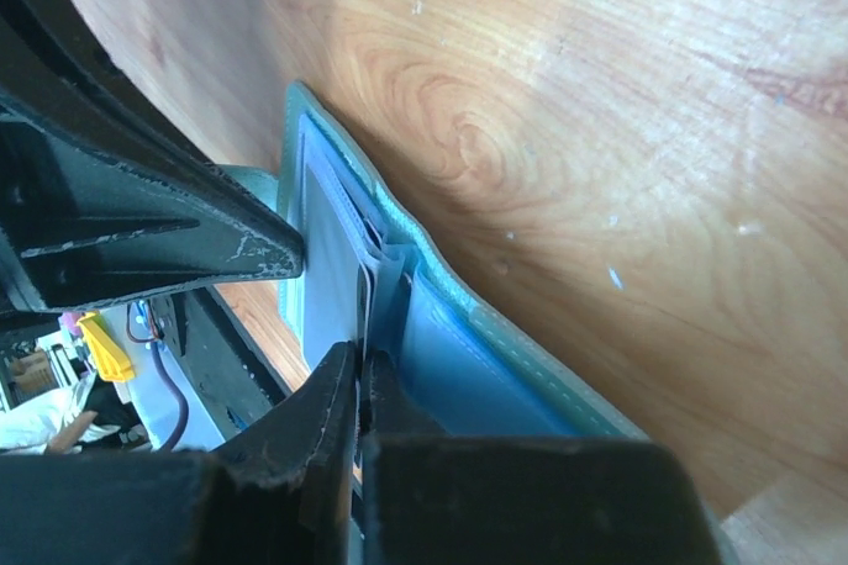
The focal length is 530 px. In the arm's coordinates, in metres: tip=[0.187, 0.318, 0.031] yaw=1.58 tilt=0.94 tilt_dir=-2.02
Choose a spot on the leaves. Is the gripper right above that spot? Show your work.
Leaves: pixel (365, 296)
Going straight down, the gripper lands at: (410, 334)
Offset right in the picture: about 0.006 m (measured in the arm's xy plane; from this camera angle, the point appears left of the landing spot)
Offset up in the picture: about 0.023 m
Picture right, in the arm's axes = (cos(yaw), sin(yaw)) = (cos(1.58), sin(1.58)) = (-0.009, 1.000)
Picture up, in the arm's axes = (-sin(yaw), cos(yaw)) = (-1.000, -0.009)
Move = offset right * picture right + offset up * picture up = 0.006 * (-0.009, 1.000) + 0.023 * (-1.000, -0.009) = (-0.023, 0.006) m
Target = tip + move = (0.187, 0.318) + (-0.023, 0.006) = (0.164, 0.324) m
Distance to move = sqrt((-0.023)^2 + 0.006^2) = 0.024 m
Lined up (within 0.02 m)? 0.024 >= 0.02, so no
